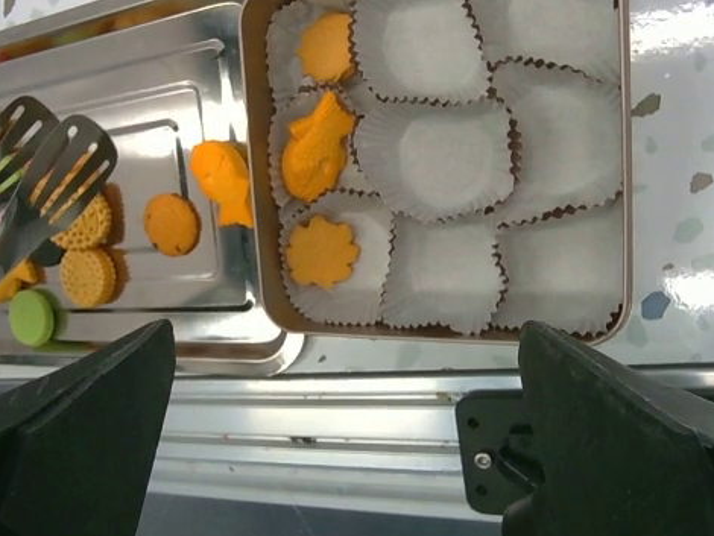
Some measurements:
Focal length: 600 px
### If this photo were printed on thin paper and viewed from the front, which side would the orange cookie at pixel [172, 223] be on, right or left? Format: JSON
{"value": "left"}

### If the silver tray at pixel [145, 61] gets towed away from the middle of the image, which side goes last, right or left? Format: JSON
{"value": "right"}

